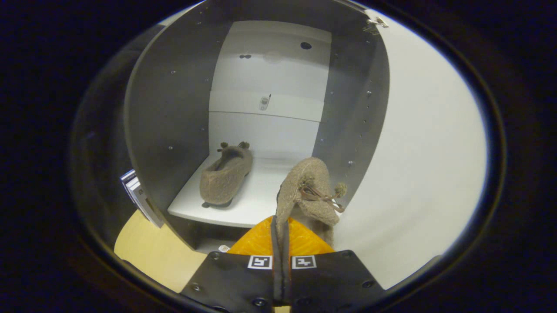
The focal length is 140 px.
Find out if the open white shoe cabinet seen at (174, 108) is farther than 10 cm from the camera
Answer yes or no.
yes
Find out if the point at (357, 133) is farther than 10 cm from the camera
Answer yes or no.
yes
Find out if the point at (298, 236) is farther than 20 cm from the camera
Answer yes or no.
no
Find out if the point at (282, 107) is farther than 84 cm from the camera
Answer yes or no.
no
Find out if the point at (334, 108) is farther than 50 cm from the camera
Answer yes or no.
no
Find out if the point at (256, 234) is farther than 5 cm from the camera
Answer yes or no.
yes
